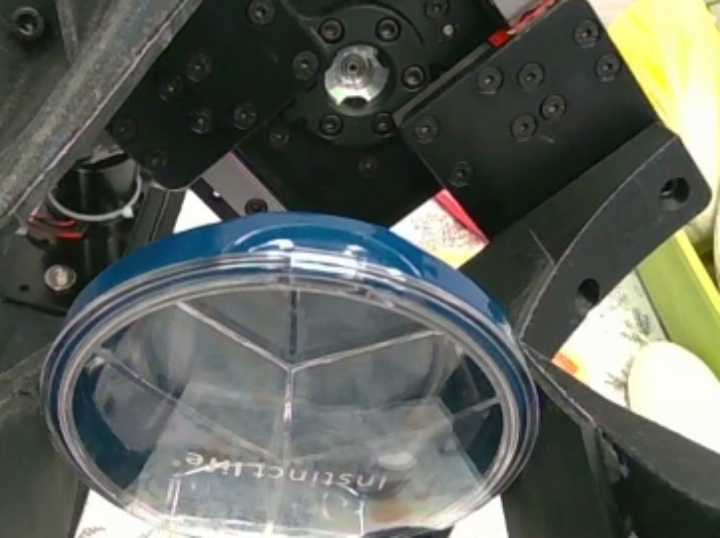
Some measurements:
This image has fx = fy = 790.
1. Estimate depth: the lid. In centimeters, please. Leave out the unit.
10.8
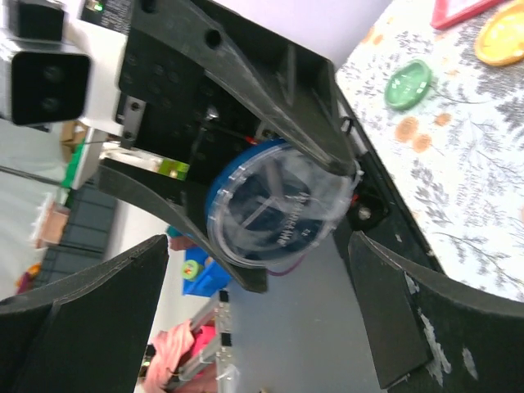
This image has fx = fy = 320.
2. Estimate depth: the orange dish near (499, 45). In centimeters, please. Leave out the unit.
37.1
